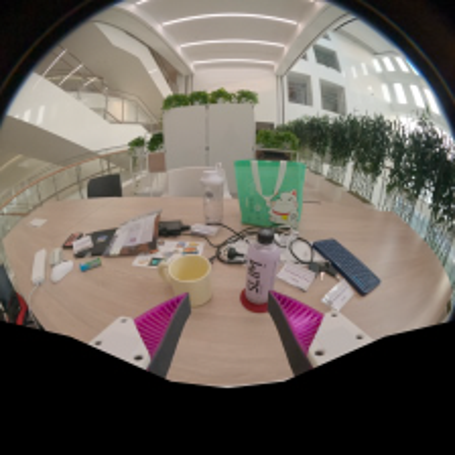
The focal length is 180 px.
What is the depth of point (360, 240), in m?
0.61
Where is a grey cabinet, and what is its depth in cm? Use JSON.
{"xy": [210, 137], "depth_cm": 251.1}
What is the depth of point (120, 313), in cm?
31.3
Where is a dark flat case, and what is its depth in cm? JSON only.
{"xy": [346, 267], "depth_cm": 44.8}
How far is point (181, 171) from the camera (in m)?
1.11
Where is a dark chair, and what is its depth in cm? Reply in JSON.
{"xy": [104, 185], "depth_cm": 146.9}
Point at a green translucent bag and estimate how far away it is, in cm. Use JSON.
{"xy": [267, 193], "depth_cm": 63.0}
